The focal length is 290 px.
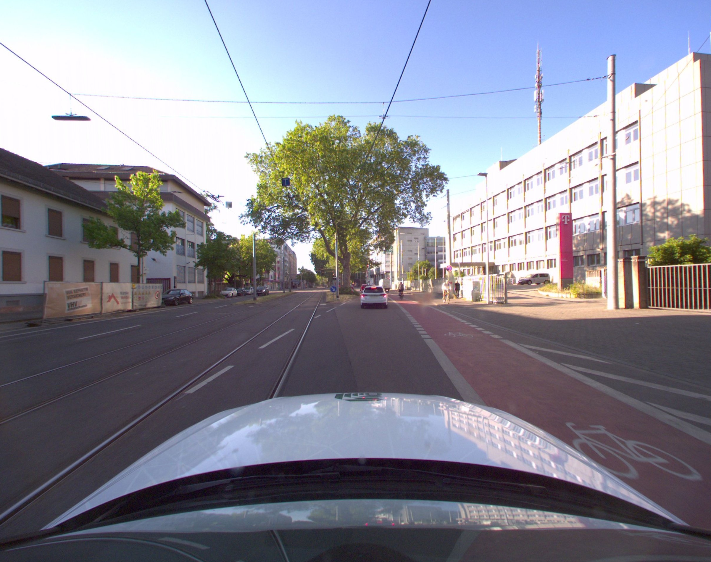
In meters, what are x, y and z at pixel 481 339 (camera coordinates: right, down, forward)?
(3.46, 1.58, 7.92)

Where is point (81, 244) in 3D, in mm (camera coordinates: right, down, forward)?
(-21416, -2765, 22361)

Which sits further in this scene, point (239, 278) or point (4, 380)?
point (239, 278)

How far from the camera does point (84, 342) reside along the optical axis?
8337 mm

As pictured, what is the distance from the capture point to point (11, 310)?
674 inches

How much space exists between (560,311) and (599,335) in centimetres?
643

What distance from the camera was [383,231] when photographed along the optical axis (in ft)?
105

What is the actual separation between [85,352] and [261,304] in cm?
1706

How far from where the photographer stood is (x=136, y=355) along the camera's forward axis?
6.51m

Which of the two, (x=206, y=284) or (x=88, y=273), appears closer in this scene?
(x=88, y=273)

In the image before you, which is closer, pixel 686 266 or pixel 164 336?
pixel 164 336

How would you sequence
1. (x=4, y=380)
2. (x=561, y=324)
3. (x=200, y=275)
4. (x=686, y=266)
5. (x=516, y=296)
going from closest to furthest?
1. (x=4, y=380)
2. (x=561, y=324)
3. (x=686, y=266)
4. (x=516, y=296)
5. (x=200, y=275)

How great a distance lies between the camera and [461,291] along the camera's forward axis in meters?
27.0

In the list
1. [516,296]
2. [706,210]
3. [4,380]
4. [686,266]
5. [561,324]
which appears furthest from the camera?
[706,210]

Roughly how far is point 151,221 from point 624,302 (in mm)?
32729

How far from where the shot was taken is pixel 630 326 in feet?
30.0

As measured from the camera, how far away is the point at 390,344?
7.28 m

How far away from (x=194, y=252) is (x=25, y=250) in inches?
989

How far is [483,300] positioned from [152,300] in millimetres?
24859

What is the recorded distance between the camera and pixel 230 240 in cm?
5627

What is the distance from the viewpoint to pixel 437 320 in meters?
11.9

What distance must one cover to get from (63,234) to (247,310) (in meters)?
15.4

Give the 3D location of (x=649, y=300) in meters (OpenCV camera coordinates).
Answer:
(13.91, 0.91, 13.67)
